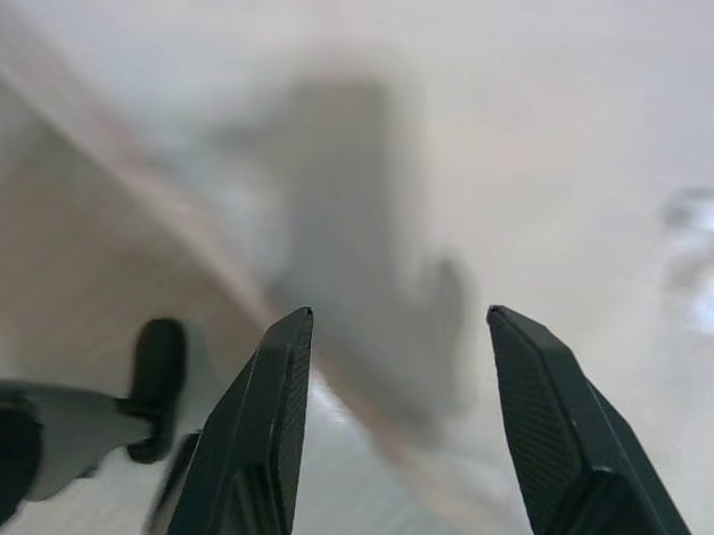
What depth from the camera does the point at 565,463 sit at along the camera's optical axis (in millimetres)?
71

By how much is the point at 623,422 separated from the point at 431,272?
98 millimetres

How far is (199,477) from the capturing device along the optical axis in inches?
2.55

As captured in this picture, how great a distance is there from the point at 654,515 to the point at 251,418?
2.33 inches

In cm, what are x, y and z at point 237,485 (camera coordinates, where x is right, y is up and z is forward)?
(-1.7, -3.1, 6.5)

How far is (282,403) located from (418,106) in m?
0.133

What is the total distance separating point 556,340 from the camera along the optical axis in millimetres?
88

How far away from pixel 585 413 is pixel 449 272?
95mm

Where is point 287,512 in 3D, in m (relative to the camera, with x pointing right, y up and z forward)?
(-0.012, -0.041, 0.076)

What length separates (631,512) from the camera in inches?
2.53

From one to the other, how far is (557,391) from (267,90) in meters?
0.147

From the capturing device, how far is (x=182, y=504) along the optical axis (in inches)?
2.42

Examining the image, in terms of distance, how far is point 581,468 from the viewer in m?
0.067

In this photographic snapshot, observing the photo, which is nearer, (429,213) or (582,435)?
(582,435)

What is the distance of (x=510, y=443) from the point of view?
3.73 inches

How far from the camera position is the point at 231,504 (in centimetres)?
6.3

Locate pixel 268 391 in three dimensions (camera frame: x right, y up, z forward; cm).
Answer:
(-1.5, -2.1, 7.7)

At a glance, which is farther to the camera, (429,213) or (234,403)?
(429,213)

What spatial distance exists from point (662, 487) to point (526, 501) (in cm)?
2.6

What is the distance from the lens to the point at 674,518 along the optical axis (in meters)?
0.063
